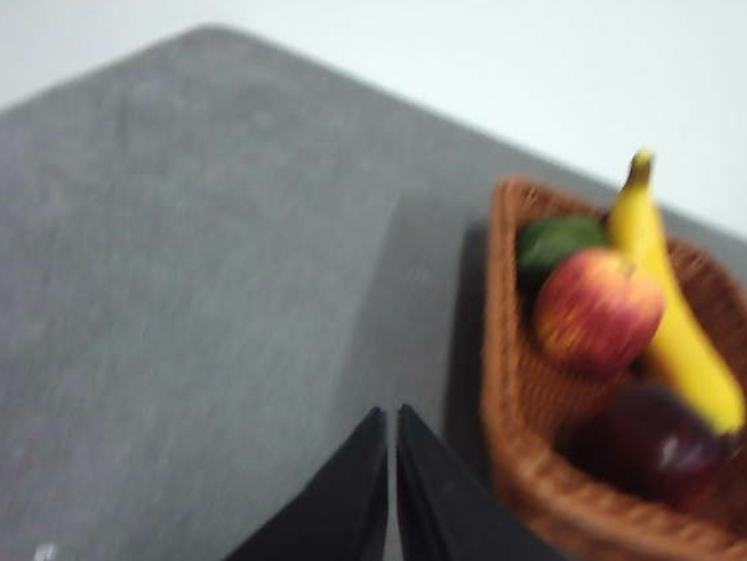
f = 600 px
The gripper must shift which way to line up with the red-orange fruit, left or right? -> right
The gripper must shift which way to line up with the yellow banana, left or right? -> right
The gripper must shift which way to line up with the plum, left or right? -> right
By how much should the gripper move forward to bring its tips level with the yellow banana? Give it in metres. A rough figure will do. Digits only. -> 0.25
How much reach is still needed along the approach axis to get level with the red-orange fruit? Give it in metres. A rough figure will do. Digits only. -> 0.20
Along the viewing direction, how far away is the plum? Give it in metres. A rough figure will do. Digits only. -> 0.26
